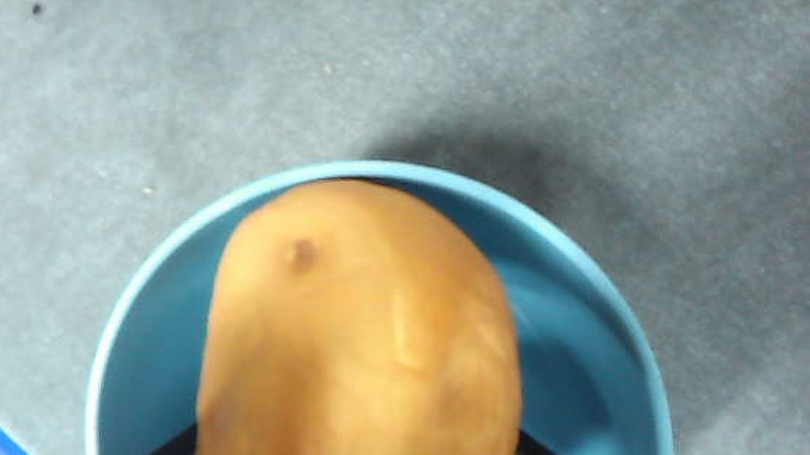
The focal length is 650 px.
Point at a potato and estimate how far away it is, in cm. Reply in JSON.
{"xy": [359, 392], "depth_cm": 8.9}
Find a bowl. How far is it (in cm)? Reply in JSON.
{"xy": [597, 409], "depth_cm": 15.7}
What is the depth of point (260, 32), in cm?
17.5
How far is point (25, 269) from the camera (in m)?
0.204
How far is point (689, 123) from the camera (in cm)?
16.3
